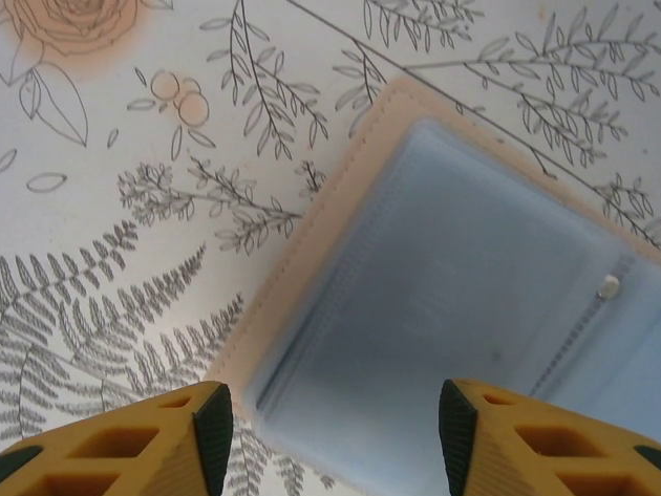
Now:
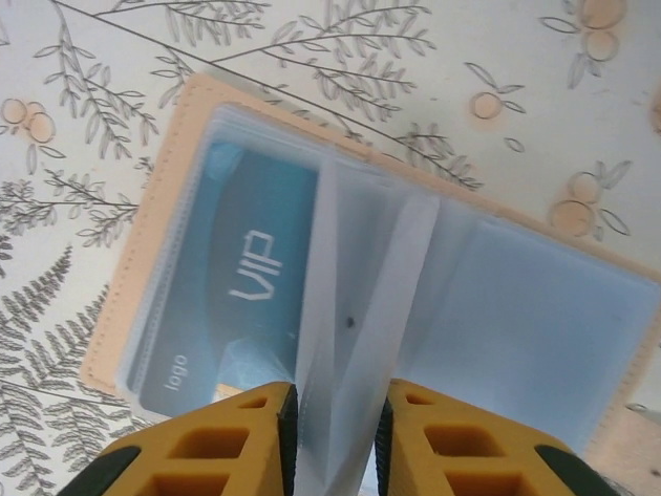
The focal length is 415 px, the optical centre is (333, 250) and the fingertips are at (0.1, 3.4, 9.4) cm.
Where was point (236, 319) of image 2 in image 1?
[395, 352]
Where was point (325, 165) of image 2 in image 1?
[529, 201]
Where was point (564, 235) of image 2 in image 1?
out of view
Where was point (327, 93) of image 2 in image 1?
[528, 126]
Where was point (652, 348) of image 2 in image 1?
out of view
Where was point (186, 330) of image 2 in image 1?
[338, 358]
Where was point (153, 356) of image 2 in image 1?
[295, 379]
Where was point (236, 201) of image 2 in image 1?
[424, 228]
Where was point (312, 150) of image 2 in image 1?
[515, 182]
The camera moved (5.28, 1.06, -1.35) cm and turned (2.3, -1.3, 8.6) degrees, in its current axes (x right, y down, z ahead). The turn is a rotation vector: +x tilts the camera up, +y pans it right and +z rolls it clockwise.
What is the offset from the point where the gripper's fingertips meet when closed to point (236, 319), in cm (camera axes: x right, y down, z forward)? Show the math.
Same point in image 1: (395, 352)
Lens distortion: small
Without the rotation = (395, 352) rotated by (-2.3, 1.3, -8.6) degrees = (421, 359)
Parallax in x = 421 - 236 = 185 px
Pixels from centre = 421 - 333 = 88 px
Depth = (focal length * move right - pixels from centre * move ahead) / parallax = (415 * 5.28 - 88 * (-1.35)) / 185 = (2191.2 - (-118.8)) / 185 = 2310 / 185 = 12.5 cm
Right of the camera = (x - centre x) * depth / focal length = (236 - 333) * 12.5 / 415 = -2.9 cm
Down from the camera = (y - centre y) * depth / focal length = (319 - 250) * 12.5 / 415 = 2.1 cm
Offset = (right, down, depth) - fingertips = (-2.9, 2.1, 12.5) - (0.1, 3.4, 9.4) = (-3.0, -1.3, 3.1) cm
Between the fingers? no
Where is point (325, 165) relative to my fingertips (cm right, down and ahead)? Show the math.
Same point in image 1: (529, 201)
Lens distortion: small
Without the rotation = (529, 201) rotated by (-2.3, 1.3, -8.6) degrees = (531, 188)
Parallax in x = 531 - 325 = 206 px
Pixels from centre = 531 - 333 = 198 px
Depth = (focal length * move right - pixels from centre * move ahead) / parallax = (415 * 5.28 - 198 * (-1.35)) / 206 = (2191.2 - (-267.3)) / 206 = 2458.5 / 206 = 11.9 cm
Right of the camera = (x - centre x) * depth / focal length = (325 - 333) * 11.9 / 415 = -0.2 cm
Down from the camera = (y - centre y) * depth / focal length = (165 - 250) * 11.9 / 415 = -2.4 cm
Offset = (right, down, depth) - fingertips = (-0.2, -2.4, 11.9) - (0.1, 3.4, 9.4) = (-0.3, -5.8, 2.5) cm
Between the fingers? no
